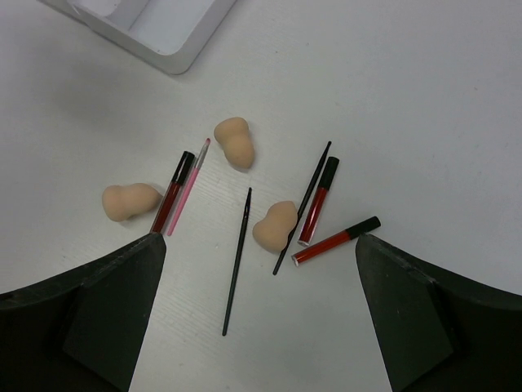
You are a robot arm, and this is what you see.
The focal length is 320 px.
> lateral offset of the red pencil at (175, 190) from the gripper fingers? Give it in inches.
3.6 left
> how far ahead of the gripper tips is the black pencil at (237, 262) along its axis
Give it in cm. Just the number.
9.0
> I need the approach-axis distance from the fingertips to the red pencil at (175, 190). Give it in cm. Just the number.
15.1
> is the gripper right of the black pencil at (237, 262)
Yes.
